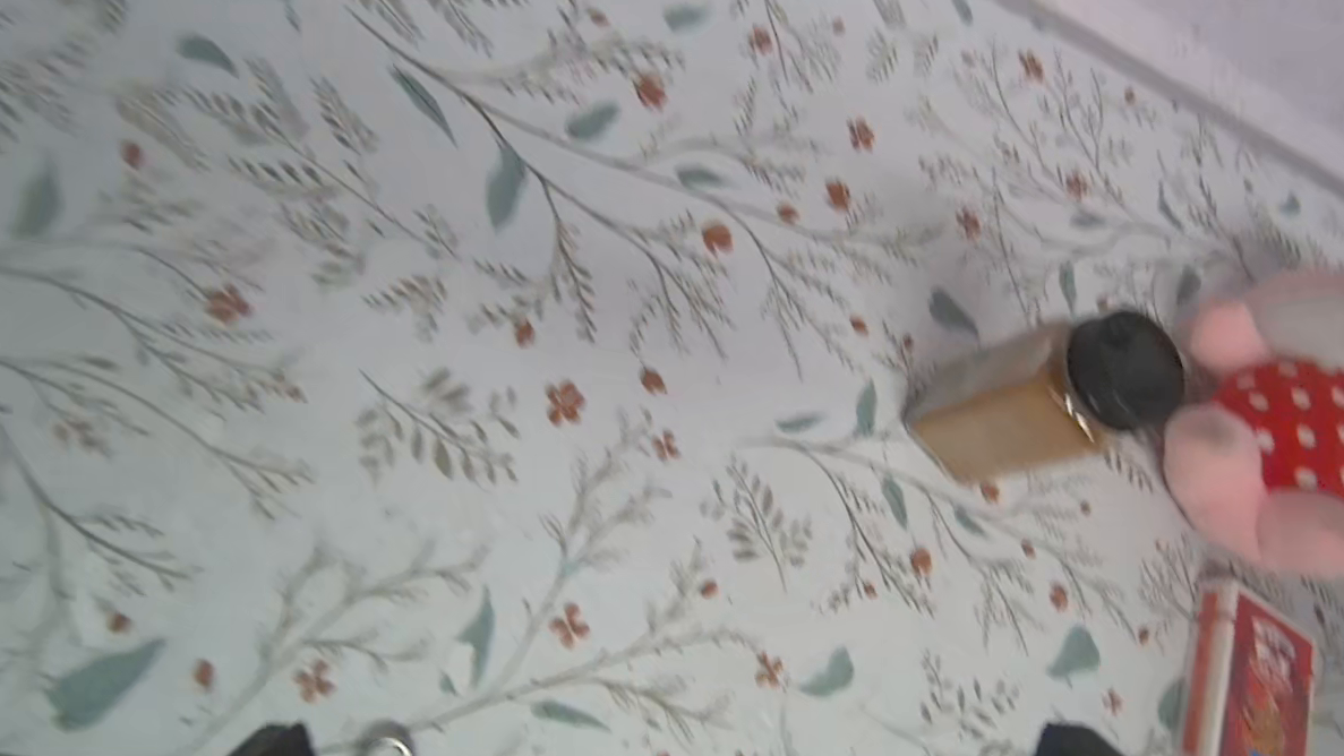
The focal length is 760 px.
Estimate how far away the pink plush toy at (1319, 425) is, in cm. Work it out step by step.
True size ≈ 15.8 cm
Edges: (1303, 575), (1337, 273)
Size in the image = √((1337 - 1303)² + (575 - 273)²) = 304 px
Distance = focal length × true size / size in the image = 760 × 15.8 / 304 = 39.5 cm
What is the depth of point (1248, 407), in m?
0.37
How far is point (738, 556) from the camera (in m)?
0.32
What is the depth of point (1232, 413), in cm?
37.4
